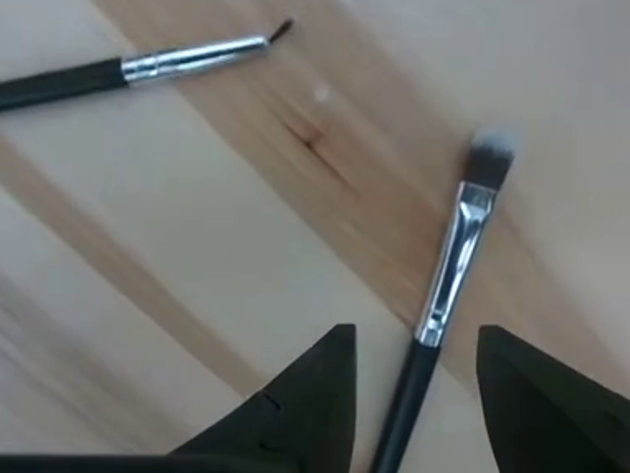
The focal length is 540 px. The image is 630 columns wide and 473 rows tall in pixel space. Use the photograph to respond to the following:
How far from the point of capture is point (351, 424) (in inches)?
3.61

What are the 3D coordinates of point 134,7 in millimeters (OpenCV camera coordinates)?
(-35, -45, 109)

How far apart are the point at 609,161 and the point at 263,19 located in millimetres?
83

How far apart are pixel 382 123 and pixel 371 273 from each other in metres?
0.035

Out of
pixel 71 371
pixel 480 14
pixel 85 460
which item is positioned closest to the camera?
pixel 85 460

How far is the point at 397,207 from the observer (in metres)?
0.121

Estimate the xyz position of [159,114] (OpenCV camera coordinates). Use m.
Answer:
(-0.032, -0.025, 0.115)

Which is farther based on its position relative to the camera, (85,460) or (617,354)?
(617,354)

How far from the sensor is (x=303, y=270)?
0.411 feet

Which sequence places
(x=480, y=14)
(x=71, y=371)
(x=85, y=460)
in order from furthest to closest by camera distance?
1. (x=71, y=371)
2. (x=480, y=14)
3. (x=85, y=460)

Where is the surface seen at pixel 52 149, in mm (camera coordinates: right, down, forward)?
(-54, -18, 117)

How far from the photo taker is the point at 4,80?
0.113 metres

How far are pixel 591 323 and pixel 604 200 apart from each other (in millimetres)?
32

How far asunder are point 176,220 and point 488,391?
74 millimetres

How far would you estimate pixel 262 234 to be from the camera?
12.3 cm

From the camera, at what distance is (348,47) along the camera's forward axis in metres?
0.111

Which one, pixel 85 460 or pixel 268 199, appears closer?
pixel 85 460

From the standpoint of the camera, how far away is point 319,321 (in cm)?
12.9

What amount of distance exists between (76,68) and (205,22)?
0.027 m

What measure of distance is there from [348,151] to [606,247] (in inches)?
2.65

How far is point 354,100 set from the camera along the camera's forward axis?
0.375 ft

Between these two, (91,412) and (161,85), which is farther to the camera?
(91,412)

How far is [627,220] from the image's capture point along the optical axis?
0.122 metres
